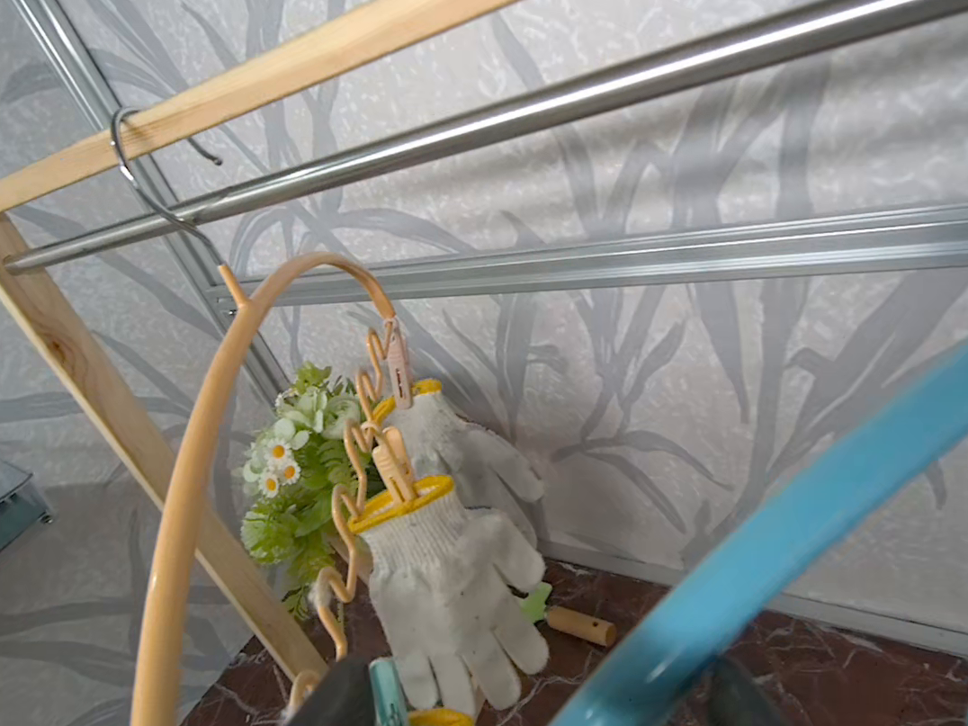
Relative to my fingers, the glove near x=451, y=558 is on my left.
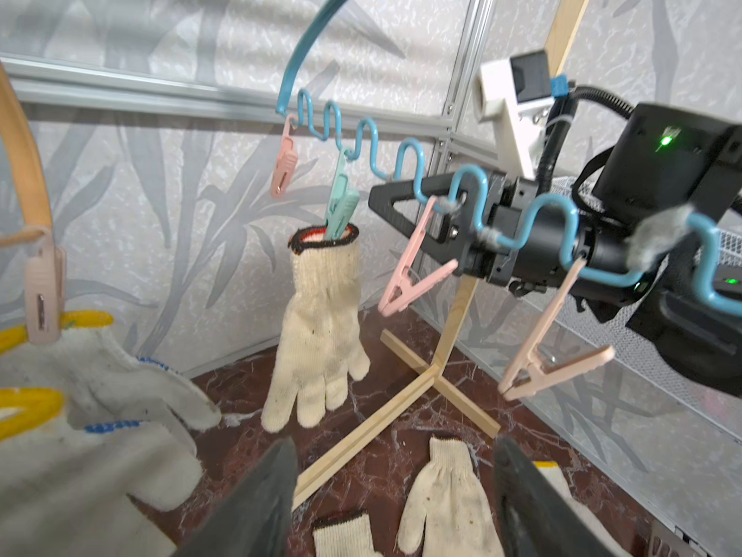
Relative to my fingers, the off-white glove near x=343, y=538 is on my left.
